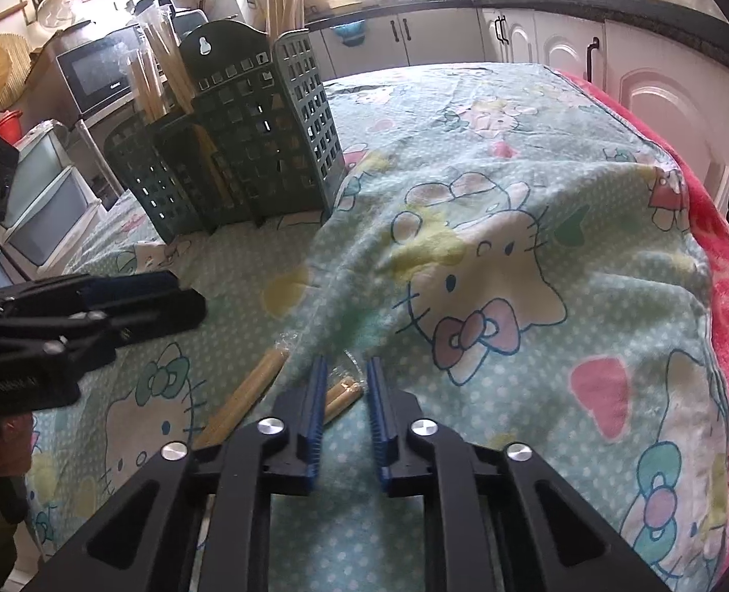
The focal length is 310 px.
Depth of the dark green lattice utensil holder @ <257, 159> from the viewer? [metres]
approximately 0.179 m

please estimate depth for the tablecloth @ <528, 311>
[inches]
approximately 4.8 in

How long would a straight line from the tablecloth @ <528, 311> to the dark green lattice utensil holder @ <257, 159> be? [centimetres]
approximately 17.8 cm

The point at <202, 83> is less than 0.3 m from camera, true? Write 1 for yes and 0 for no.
1

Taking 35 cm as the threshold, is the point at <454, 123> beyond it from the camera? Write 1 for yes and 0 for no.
0

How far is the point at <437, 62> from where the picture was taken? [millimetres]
approximately 1273 mm

